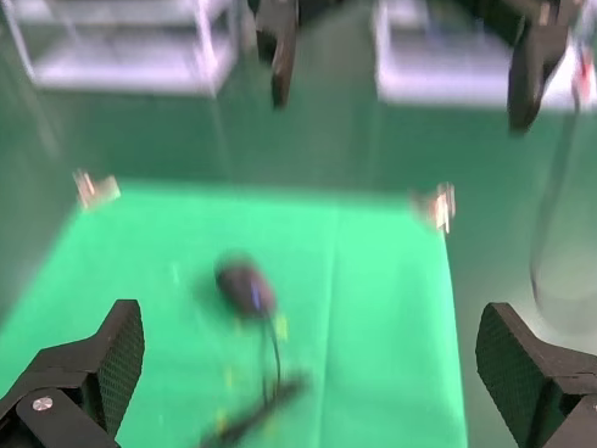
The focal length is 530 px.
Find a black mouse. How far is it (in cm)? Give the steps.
Pixel: (243, 284)
Opposite edges: (228, 302), (264, 277)
Apparent size = √((264 - 228)² + (302 - 277)²) = 44 px
True size ≈ 5.5 cm
Depth = focal length · true size / apparent size = 530 · 5.5 / 44 = 66.2 cm
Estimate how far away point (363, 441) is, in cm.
54.0
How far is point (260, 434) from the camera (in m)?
0.55
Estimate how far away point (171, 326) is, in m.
0.65
